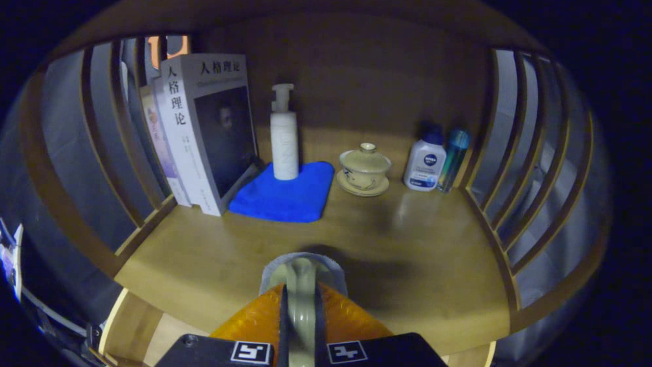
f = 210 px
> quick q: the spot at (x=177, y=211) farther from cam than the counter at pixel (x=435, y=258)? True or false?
True
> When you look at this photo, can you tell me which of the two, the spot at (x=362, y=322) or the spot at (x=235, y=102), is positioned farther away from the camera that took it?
The spot at (x=235, y=102)
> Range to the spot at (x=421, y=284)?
196 millimeters
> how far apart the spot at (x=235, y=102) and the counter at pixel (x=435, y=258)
387 millimeters
